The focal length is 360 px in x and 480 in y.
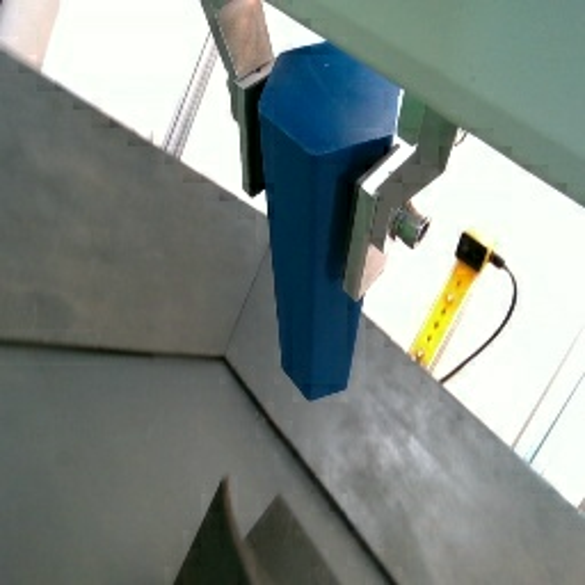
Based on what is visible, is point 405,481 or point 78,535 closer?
point 78,535

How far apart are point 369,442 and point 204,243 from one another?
1.004 ft

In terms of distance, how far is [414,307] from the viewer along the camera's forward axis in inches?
24.20

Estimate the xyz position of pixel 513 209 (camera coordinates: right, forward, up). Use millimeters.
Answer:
(358, 557, 101)

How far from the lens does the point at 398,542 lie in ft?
1.290

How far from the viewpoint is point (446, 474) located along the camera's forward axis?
0.432m

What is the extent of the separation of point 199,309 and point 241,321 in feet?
0.268

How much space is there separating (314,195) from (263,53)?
0.168ft

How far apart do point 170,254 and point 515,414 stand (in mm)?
526

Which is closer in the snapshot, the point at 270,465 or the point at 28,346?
the point at 28,346

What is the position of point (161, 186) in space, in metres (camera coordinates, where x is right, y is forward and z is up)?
(-0.163, 0.467, 0.107)

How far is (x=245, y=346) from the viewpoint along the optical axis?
539 millimetres

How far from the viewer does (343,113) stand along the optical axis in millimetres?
118

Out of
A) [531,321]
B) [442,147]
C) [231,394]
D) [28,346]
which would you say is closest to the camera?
[442,147]

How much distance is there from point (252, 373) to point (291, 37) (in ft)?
1.977

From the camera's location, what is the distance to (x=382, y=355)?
0.526 m

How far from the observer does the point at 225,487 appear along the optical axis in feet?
0.743

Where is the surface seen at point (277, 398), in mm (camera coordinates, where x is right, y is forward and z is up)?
(-11, 491, -107)

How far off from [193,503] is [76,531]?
0.096m

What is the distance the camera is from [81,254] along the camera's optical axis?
14.52 inches

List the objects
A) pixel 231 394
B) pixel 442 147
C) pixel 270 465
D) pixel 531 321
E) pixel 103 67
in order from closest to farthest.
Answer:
1. pixel 442 147
2. pixel 270 465
3. pixel 231 394
4. pixel 531 321
5. pixel 103 67

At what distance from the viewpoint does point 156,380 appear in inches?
16.00

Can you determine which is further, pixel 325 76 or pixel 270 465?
pixel 270 465
